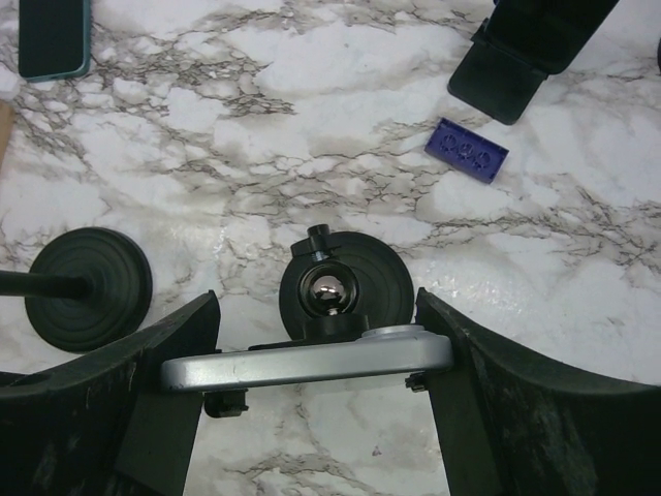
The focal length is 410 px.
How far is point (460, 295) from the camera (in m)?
0.340
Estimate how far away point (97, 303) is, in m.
0.349
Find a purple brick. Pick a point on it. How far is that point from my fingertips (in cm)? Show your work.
Where the fingertips would meet: pixel (316, 304), depth: about 14.9 cm
Purple brick: pixel (455, 145), depth: about 34.8 cm
Forward = object depth - fingertip depth = 34.8 - 14.9 = 19.9 cm
Right of the fingertips: about 11.2 cm
Down from the fingertips: about -11.0 cm
Distance = sqrt(forward^2 + right^2 + down^2) = sqrt(19.9^2 + 11.2^2 + (-11.0)^2) = 25.3 cm
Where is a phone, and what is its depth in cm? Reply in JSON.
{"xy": [54, 26], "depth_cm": 39.8}
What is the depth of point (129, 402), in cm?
8.7
